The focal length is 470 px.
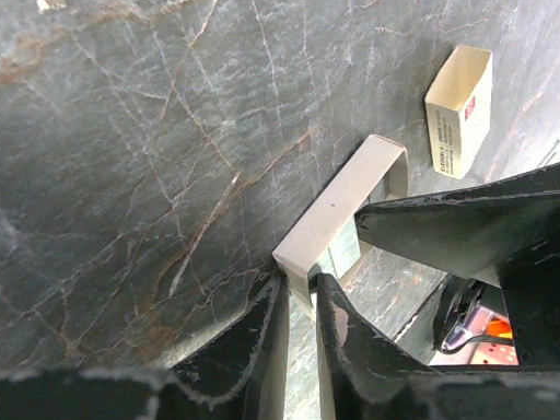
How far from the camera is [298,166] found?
0.134m

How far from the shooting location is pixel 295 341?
179 millimetres

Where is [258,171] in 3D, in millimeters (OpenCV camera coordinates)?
(-5, -10, 121)

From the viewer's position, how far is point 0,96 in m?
0.068

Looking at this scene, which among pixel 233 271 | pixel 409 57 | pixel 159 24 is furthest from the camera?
pixel 409 57

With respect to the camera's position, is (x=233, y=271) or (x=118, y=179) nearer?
(x=118, y=179)

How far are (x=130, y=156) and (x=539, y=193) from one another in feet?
0.390

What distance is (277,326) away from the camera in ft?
0.324

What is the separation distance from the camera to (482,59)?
184mm

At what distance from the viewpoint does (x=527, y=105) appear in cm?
35.9

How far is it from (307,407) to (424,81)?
15.5 centimetres

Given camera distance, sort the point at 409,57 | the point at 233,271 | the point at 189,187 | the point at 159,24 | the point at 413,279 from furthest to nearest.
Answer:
the point at 413,279 > the point at 409,57 > the point at 233,271 > the point at 189,187 > the point at 159,24

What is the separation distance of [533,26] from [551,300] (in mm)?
196

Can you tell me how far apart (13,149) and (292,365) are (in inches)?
5.57

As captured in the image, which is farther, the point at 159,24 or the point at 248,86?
the point at 248,86

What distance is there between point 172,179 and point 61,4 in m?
0.038

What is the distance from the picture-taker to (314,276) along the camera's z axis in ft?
0.466

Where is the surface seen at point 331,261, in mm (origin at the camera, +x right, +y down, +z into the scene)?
(17, 17, 149)

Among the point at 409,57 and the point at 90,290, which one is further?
the point at 409,57

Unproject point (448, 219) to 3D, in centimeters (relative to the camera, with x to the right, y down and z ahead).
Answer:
(5.4, 0.3, 14.7)

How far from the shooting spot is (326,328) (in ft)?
0.323

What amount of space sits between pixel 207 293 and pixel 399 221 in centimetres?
6.5

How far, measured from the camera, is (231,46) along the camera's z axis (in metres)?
0.098
